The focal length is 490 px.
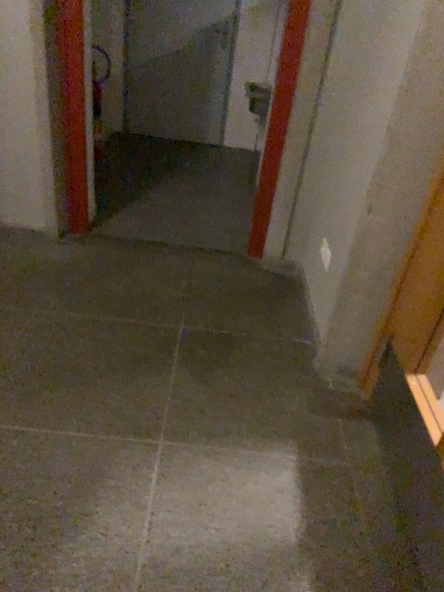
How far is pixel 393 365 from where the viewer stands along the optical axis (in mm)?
1781

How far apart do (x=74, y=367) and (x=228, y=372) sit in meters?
0.63

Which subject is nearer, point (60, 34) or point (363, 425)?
point (363, 425)

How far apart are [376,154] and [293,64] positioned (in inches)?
35.4

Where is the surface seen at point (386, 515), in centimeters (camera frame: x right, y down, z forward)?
(52, 71, 154)

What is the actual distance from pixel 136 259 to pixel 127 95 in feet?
8.44

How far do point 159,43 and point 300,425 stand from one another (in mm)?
3856

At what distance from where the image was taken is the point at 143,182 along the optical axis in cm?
377

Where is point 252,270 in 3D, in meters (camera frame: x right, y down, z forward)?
(0.18, -0.11, 2.84)

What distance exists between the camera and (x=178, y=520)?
147cm

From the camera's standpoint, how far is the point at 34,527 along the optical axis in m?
1.40

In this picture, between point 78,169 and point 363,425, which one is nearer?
point 363,425

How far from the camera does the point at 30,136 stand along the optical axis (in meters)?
2.53

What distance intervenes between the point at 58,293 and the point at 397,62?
1.76m

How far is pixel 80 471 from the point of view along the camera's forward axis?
1.57m

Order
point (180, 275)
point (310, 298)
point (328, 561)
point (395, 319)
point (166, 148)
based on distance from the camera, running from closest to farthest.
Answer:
point (328, 561) → point (395, 319) → point (310, 298) → point (180, 275) → point (166, 148)

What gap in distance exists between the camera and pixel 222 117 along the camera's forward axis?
15.6 feet

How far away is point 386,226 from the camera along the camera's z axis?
1716mm

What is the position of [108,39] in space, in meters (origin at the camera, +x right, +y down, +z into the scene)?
(-0.93, -2.07, 4.06)

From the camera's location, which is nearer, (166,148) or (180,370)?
(180,370)

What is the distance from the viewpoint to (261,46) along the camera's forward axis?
438 centimetres

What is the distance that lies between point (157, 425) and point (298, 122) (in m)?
1.62

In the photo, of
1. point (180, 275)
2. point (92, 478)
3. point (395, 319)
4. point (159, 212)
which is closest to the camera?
point (92, 478)
